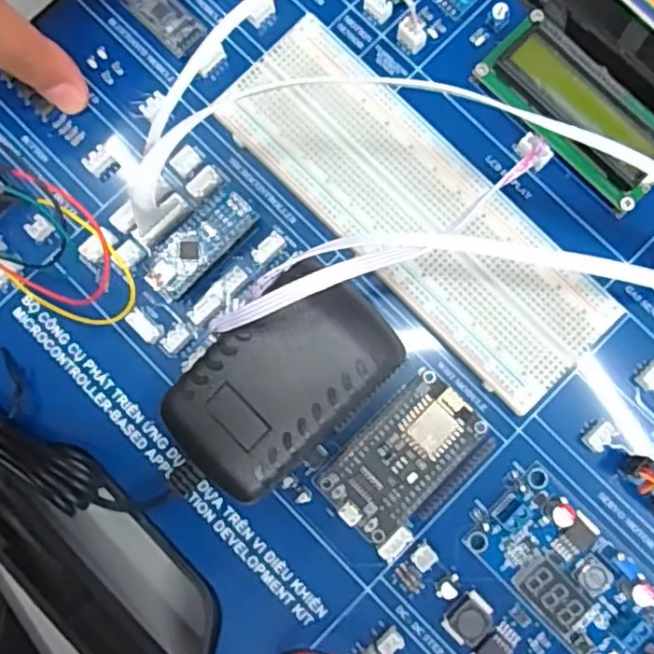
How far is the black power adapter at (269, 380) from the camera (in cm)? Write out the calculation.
Opposite edges: (190, 463), (370, 303)
Actual size ≈ 8.4 cm
Size in pixels = √((370 - 190)² + (463 - 303)²) = 241 px
Focal length ≈ 670 px
Distance from the camera = focal length · actual size / size in pixels = 670 · 8.4 / 241 = 23.4 cm
